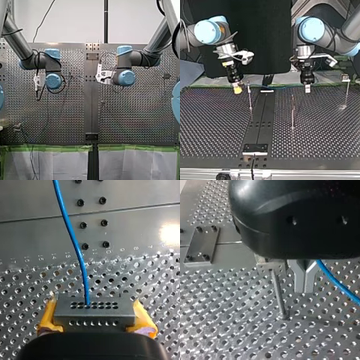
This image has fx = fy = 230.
the post at (279, 300) ↔ the spot at (199, 250) distance ... 21.4 centimeters
the spot at (186, 244) camera depth ... 45.9 centimeters
the spot at (223, 206) / the spot at (233, 318) distance ... 28.9 centimeters
nearer of the spot at (331, 339) and the spot at (199, 250) ... the spot at (331, 339)
farther object (the spot at (308, 321) | the spot at (214, 199)) ... the spot at (214, 199)
less depth (the spot at (233, 318) vs the spot at (223, 206)) ... the spot at (233, 318)
sensor-to-post at (279, 300) distance ... 29.6 centimeters
measured distance the spot at (331, 339) to the spot at (214, 199) ... 41.9 centimeters
